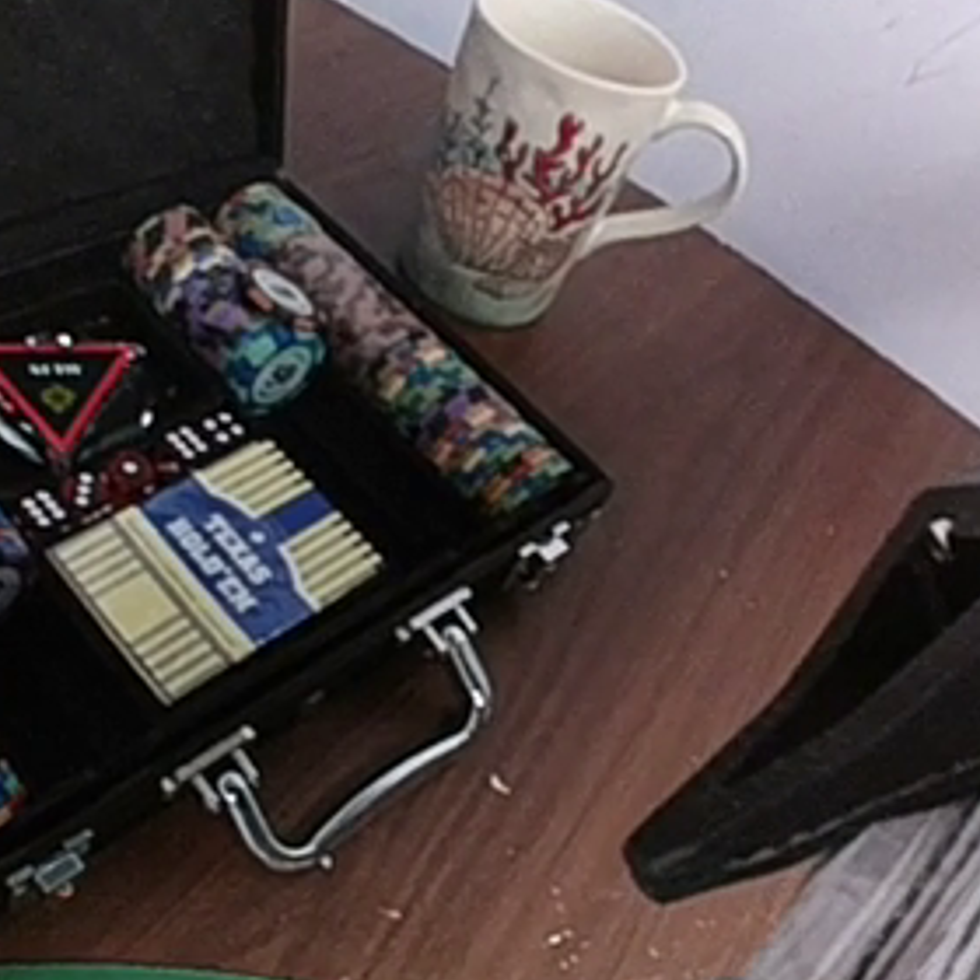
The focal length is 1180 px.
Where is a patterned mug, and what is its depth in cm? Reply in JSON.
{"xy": [561, 82], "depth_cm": 42.7}
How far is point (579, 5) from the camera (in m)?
0.481
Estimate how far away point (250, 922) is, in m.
0.322
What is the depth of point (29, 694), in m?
0.325
